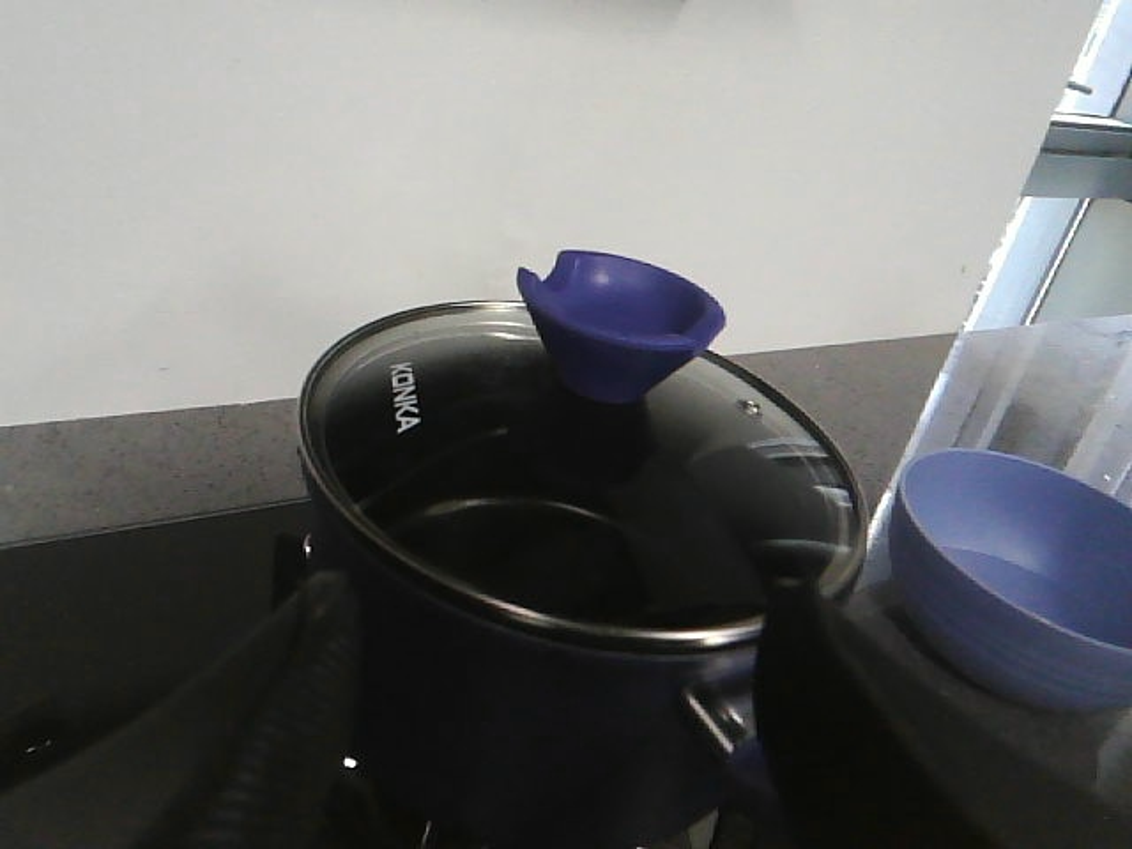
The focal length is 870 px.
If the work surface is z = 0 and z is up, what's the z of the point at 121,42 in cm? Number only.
18.9
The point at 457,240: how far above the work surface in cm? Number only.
9.8
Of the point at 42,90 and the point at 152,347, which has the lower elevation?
point at 152,347
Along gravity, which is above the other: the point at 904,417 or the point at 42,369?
point at 42,369
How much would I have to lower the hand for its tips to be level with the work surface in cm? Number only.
20.8
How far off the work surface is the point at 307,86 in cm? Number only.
17.7
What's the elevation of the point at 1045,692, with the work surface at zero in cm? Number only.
3.6
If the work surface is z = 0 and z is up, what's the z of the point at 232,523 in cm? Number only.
0.0
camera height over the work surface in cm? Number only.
29.5
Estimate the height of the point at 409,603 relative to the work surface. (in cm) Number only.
14.3
